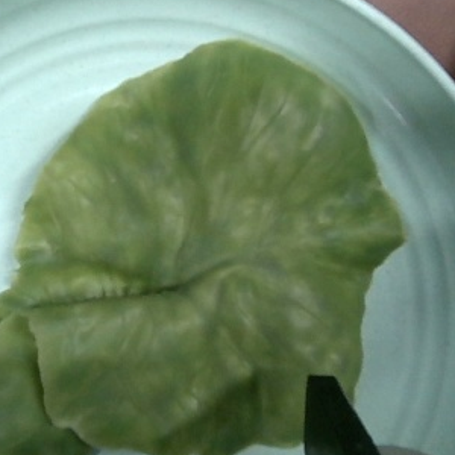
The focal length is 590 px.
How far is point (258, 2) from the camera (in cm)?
15.9
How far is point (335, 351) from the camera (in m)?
0.160
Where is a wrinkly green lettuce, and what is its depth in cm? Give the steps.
Position in the image: (211, 223)
Opposite edges: (17, 256), (360, 368)
Apparent span = sqrt((360 - 17)^2 + (368 - 256)^2) = 361 px
Actual span: about 9.9 cm
Distance from the camera = focal length * actual span / apparent span = 590 * 9.9 / 361 = 16.2 cm
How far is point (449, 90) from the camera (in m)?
0.159
